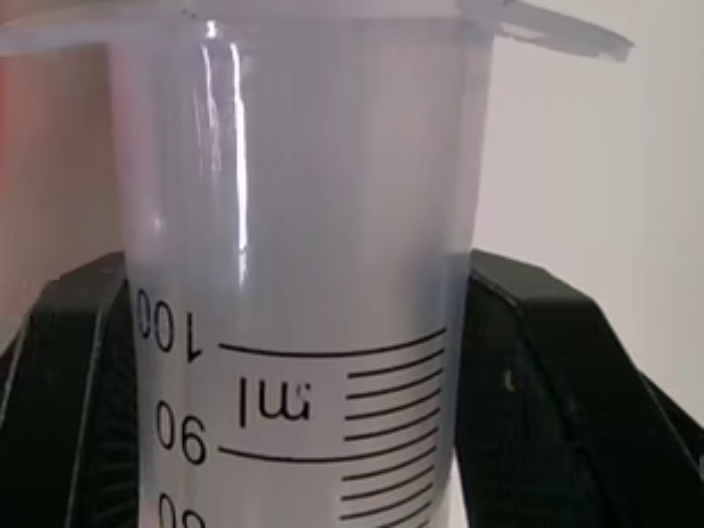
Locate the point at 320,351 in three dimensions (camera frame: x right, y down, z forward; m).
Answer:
(-0.003, 0.008, 0.080)

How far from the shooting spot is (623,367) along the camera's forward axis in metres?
0.074

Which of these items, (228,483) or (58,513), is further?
(228,483)

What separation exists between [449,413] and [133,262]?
0.033 metres

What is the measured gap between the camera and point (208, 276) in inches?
3.13

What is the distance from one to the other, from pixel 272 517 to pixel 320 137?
1.39 inches

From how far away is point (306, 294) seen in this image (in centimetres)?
7.9

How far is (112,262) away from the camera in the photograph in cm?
8.7

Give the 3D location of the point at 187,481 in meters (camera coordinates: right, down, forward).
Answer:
(-0.016, 0.021, 0.086)

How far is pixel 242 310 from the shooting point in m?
0.079

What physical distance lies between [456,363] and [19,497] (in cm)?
4.5

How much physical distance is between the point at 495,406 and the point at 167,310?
3.0 cm

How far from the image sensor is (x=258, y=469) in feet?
0.273

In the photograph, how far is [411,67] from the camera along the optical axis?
77 mm

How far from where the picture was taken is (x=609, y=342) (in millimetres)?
77

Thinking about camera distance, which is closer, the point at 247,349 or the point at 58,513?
the point at 58,513

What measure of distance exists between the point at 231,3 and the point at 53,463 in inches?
1.54

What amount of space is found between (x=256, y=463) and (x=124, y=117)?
0.034m

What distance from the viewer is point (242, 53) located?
74mm

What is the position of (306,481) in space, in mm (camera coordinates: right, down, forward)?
(-4, 20, 84)
